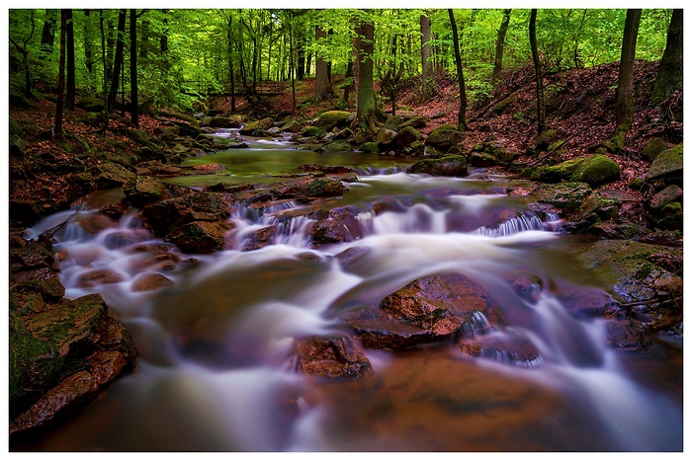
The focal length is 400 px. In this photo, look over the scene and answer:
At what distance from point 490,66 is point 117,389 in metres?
15.5

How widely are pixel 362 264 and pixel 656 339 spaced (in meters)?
3.23

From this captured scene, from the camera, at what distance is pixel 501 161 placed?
10.6m

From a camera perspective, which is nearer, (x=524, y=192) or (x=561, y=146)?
(x=524, y=192)

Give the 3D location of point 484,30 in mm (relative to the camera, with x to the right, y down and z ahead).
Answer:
(5159, -7454, 14945)

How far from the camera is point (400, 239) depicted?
6.45m

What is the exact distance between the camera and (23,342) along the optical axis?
2.72 m

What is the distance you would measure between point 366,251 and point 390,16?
42.9 feet

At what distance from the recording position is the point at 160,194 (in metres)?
6.80

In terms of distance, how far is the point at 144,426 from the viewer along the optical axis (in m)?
2.83

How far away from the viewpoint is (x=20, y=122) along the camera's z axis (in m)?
8.70

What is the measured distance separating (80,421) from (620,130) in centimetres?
1035

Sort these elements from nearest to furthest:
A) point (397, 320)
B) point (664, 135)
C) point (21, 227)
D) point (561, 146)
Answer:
point (397, 320), point (21, 227), point (664, 135), point (561, 146)

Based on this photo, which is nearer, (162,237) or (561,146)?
(162,237)

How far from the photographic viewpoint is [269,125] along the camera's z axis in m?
21.5

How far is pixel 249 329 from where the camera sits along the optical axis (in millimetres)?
4004

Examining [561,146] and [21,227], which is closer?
[21,227]

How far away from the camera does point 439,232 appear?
22.5 ft

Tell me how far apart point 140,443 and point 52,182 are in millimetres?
6098

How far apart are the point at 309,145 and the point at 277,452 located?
13654 millimetres

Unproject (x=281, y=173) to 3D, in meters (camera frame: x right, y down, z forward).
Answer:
(-1.58, -1.40, 9.83)

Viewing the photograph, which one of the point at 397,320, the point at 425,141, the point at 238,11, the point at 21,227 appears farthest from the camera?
the point at 238,11

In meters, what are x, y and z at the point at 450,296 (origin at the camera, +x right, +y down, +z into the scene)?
(1.03, 0.66, 3.99)
